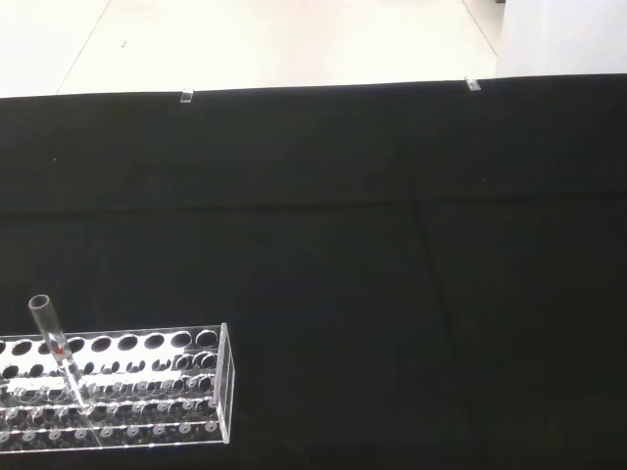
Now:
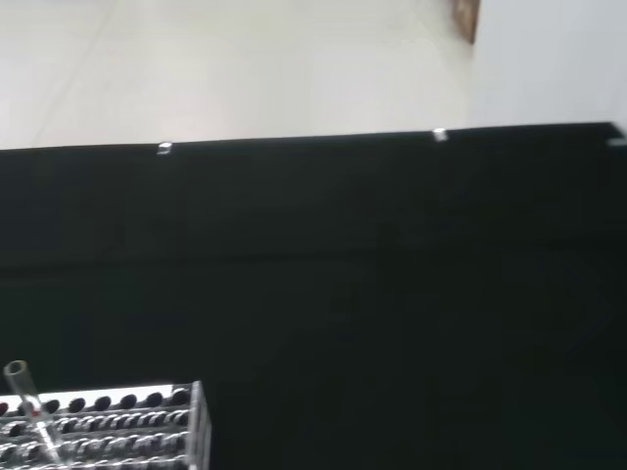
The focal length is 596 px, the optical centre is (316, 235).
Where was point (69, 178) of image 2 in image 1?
[88, 125]
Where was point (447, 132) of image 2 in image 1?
[479, 82]
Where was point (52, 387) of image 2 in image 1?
[74, 330]
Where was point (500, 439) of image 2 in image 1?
[536, 390]
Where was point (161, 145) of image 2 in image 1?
[183, 93]
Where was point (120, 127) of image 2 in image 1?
[137, 83]
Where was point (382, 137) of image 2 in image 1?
[410, 87]
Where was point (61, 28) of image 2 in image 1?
out of view
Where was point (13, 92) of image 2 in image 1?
[29, 47]
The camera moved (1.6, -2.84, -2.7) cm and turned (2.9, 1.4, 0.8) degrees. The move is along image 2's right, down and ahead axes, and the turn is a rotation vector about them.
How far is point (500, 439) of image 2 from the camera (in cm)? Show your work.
Match in image 1: (536, 390)
Lens distortion: small
Corrected for the turn = (536, 390) rotated by (-2.9, -1.4, -0.8) degrees = (525, 418)
Disparity in x = 525 - 500 = 25 px
Pixels from centre = 525 - 316 = 209 px
Depth = (focal length · move right - pixels from centre · move ahead) / disparity = (596 · 1.6 - 209 · (-2.7)) / 25 = (953.6 - (-564.3)) / 25 = 1517.9 / 25 = 60.7 cm
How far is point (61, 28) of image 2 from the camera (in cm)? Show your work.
Match in image 1: out of view, so can't triangulate
Depth by eye ≈ 277.9 cm
